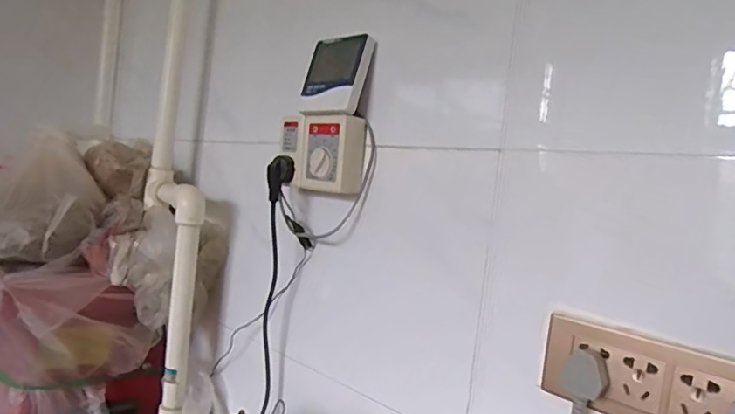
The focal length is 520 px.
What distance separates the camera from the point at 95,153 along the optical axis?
0.89m

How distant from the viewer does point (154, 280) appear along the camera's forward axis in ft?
2.53

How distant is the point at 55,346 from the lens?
0.70 metres

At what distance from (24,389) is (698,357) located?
2.731 ft

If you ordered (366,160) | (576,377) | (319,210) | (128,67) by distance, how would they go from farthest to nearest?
(128,67) > (319,210) > (366,160) > (576,377)

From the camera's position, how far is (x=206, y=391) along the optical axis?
0.80 m

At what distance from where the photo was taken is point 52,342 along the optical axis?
693 mm

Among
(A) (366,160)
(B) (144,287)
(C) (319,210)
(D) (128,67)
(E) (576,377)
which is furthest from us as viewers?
(D) (128,67)

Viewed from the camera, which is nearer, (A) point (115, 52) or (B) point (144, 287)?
(B) point (144, 287)

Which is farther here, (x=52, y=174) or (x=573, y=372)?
(x=52, y=174)

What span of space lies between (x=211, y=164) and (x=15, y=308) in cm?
35.8

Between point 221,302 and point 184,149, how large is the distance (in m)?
0.29

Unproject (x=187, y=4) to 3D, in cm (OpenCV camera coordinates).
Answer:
(-30.4, -34.1, 87.1)

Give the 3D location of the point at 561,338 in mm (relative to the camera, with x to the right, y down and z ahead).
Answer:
(170, 115, 452)

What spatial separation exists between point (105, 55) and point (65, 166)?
19.77 inches

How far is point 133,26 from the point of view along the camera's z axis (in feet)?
3.99

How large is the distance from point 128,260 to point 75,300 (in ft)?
0.29

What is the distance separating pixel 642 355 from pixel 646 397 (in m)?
0.03

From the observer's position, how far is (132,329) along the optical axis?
2.722ft

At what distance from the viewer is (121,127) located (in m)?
1.24

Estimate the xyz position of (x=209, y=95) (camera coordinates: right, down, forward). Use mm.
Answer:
(-278, -195, 904)

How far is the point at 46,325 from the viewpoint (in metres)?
0.68
